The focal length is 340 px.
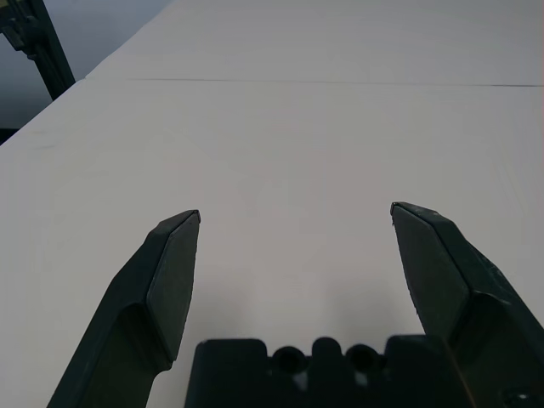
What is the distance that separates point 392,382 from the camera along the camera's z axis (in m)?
0.06

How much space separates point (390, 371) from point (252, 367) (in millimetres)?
24

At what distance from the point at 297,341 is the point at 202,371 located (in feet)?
0.40

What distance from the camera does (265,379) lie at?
5.8 cm

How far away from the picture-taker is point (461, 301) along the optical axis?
0.252 feet

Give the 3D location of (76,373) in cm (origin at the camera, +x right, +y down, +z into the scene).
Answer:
(-3.7, 3.1, 6.2)

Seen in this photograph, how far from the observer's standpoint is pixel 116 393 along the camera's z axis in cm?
7.0

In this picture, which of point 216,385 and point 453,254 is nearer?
point 216,385

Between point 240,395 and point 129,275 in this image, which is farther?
point 129,275

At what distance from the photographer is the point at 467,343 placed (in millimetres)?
79

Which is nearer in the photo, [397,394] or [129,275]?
[397,394]

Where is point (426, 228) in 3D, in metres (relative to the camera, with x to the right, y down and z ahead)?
(0.044, 0.007, 0.097)

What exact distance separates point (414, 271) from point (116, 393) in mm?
87

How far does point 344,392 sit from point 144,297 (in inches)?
1.88

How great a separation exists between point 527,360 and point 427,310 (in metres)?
0.03

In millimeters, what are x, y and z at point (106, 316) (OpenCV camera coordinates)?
(-36, 24, 72)

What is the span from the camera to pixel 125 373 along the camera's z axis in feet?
0.24

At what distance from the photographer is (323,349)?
0.206ft

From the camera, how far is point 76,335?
171mm

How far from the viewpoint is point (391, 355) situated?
61mm
